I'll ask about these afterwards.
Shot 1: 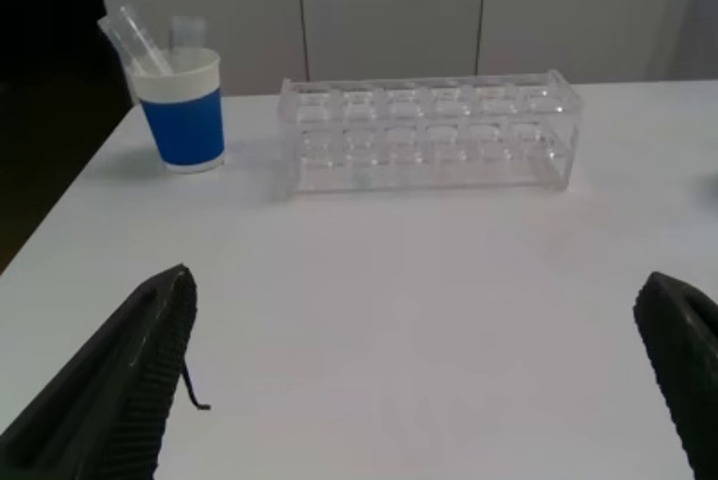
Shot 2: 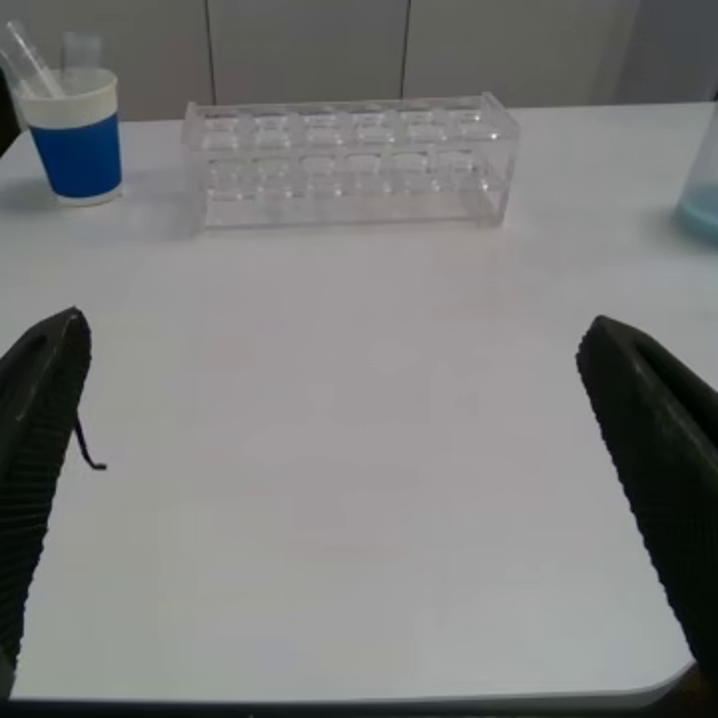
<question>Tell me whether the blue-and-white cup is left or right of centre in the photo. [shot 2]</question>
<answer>Left.</answer>
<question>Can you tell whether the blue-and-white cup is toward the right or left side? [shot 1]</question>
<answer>Left.</answer>
